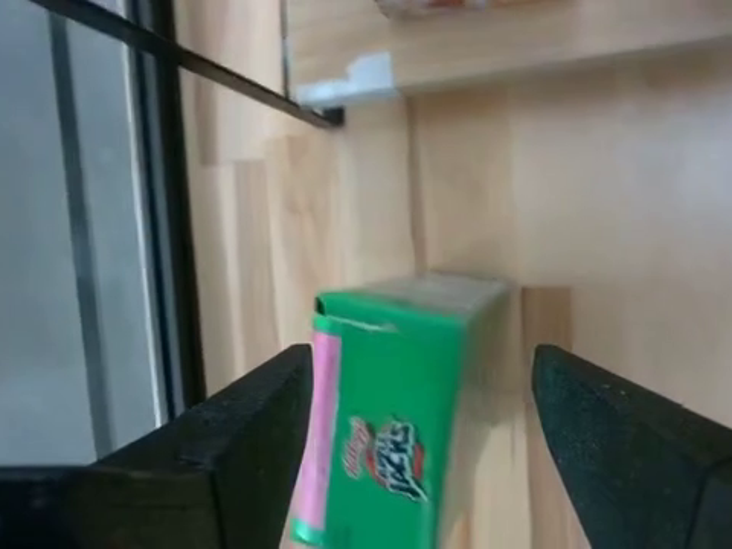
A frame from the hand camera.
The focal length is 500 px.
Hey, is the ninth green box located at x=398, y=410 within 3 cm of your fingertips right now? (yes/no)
Yes
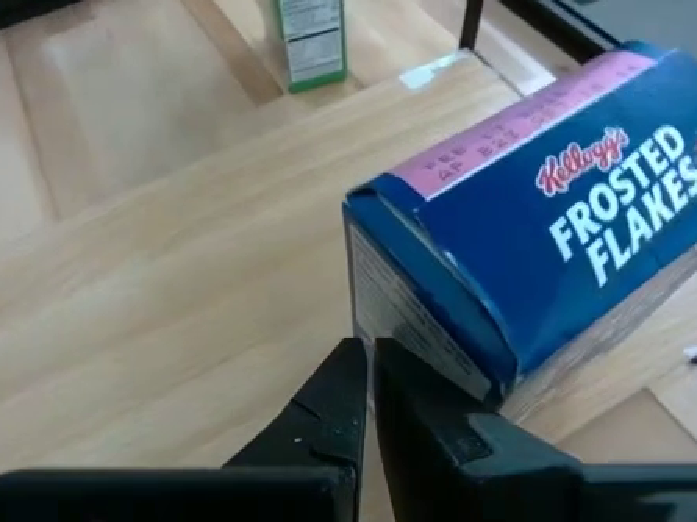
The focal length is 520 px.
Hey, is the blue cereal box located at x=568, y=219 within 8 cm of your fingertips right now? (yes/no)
Yes
